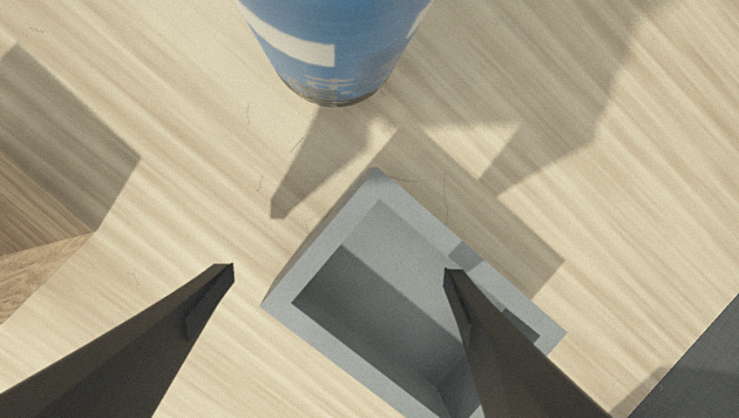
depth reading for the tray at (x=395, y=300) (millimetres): 163
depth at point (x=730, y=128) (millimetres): 173
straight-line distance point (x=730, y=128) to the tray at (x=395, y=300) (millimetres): 178
